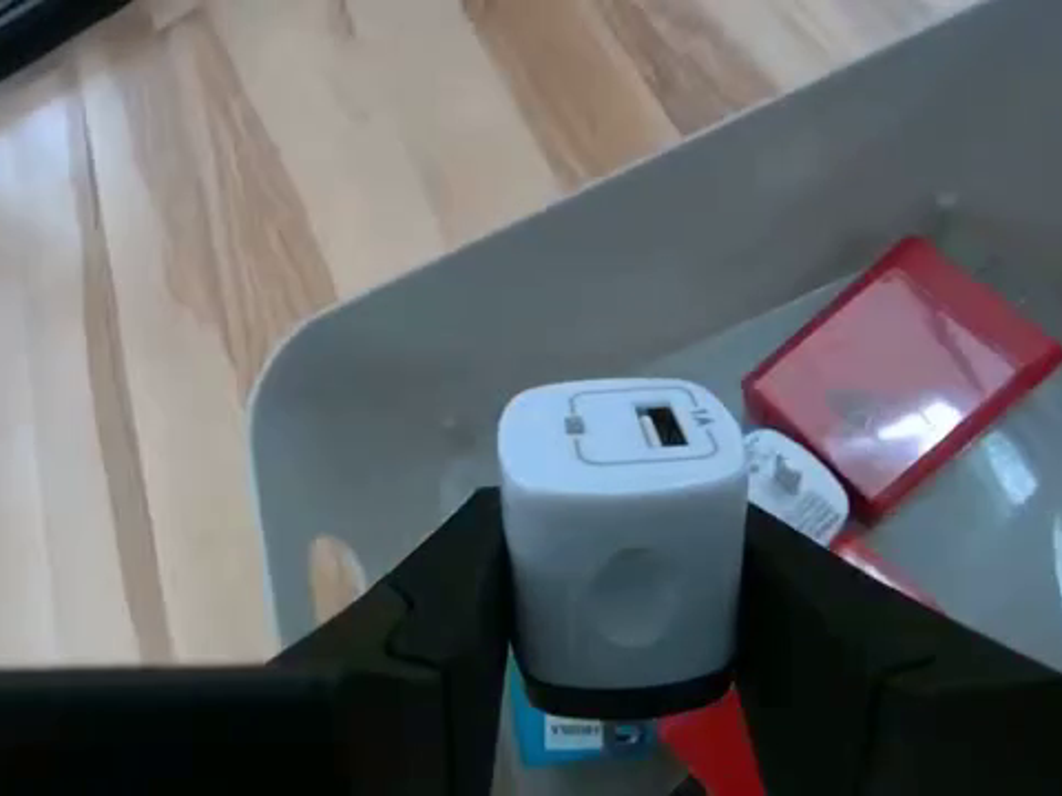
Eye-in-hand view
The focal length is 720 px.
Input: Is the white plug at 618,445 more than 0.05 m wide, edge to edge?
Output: no
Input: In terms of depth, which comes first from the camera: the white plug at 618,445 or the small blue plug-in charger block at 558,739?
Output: the white plug
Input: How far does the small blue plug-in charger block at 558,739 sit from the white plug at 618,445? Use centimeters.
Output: approximately 10.0 cm
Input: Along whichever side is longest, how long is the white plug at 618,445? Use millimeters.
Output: approximately 40 mm
